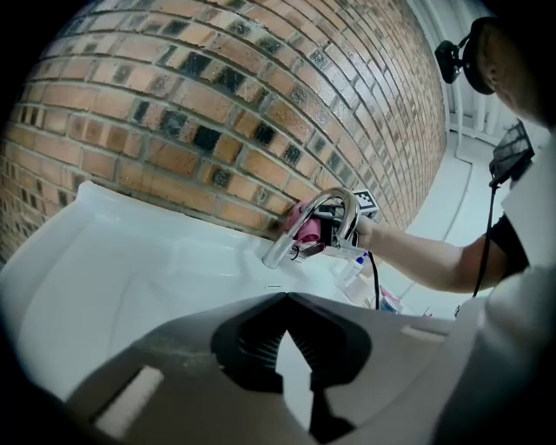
* **camera-to-spot at (196,248) distance:** 25.3cm.
* **the spot at (219,204) camera depth:** 28.8cm.
* **real distance the spot at (196,248) to the spot at (271,237):** 21.0cm.
* **more distant: the spot at (239,172) or the spot at (271,237):** The spot at (271,237).
* **farther target (the spot at (321,292), the spot at (234,184)):** The spot at (321,292).
* **distance from camera to the spot at (354,249):** 28.4cm.
